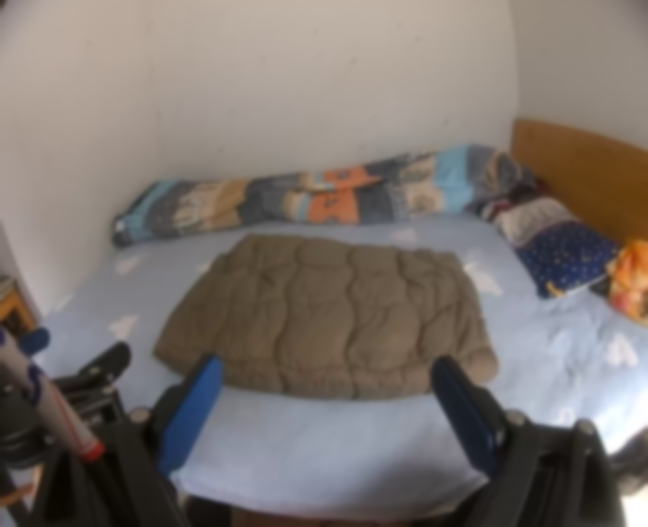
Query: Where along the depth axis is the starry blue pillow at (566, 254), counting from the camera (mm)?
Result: 540
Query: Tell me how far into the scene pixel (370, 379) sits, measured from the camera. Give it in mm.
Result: 334
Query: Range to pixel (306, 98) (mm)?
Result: 1204
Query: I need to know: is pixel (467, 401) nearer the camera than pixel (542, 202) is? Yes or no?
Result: Yes
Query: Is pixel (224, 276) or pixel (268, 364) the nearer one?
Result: pixel (268, 364)
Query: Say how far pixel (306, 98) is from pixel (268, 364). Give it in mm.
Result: 1261
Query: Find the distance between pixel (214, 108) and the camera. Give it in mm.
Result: 1241
